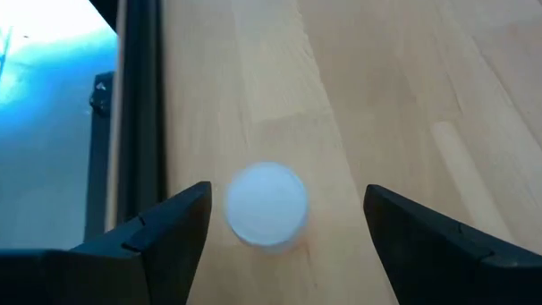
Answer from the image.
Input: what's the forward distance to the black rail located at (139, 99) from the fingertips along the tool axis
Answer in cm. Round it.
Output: Something like 7 cm.
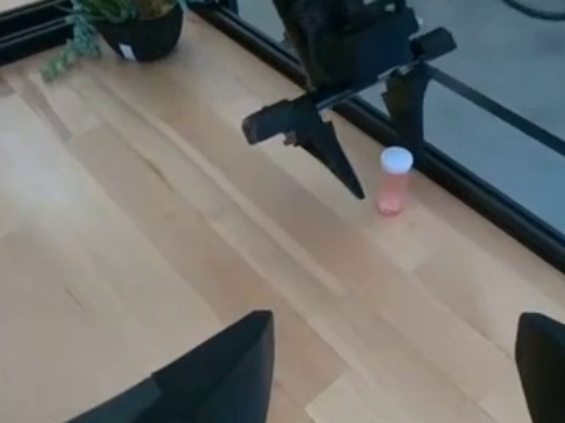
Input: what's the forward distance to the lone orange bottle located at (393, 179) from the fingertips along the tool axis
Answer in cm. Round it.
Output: Something like 34 cm.
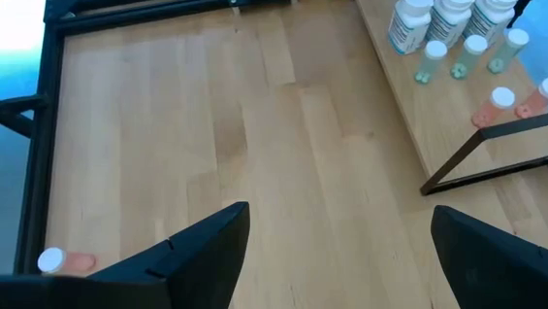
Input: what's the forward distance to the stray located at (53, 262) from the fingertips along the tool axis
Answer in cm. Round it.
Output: Something like 19 cm.
